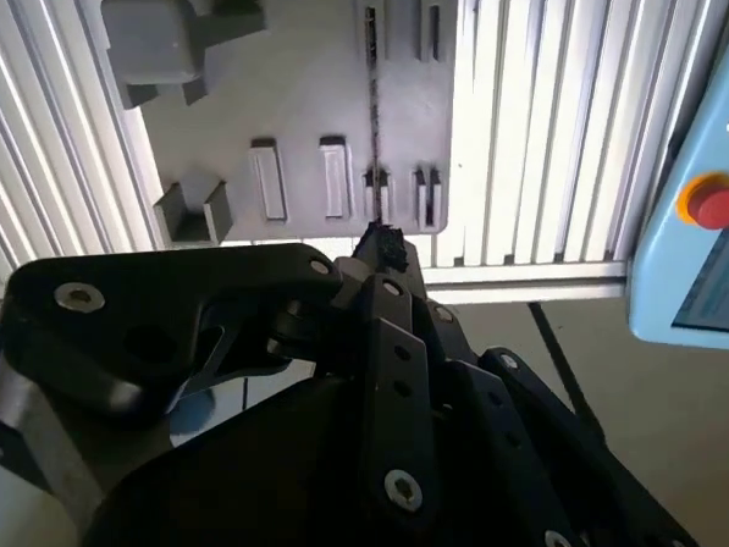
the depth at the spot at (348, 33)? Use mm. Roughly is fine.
294 millimeters
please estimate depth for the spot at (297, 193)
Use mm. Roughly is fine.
347 millimeters
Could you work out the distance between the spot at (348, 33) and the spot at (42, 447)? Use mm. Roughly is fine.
286 millimeters
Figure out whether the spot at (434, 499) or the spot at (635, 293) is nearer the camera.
the spot at (434, 499)
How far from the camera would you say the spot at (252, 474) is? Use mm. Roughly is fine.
64 millimeters
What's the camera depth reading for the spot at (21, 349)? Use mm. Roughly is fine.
66 millimeters
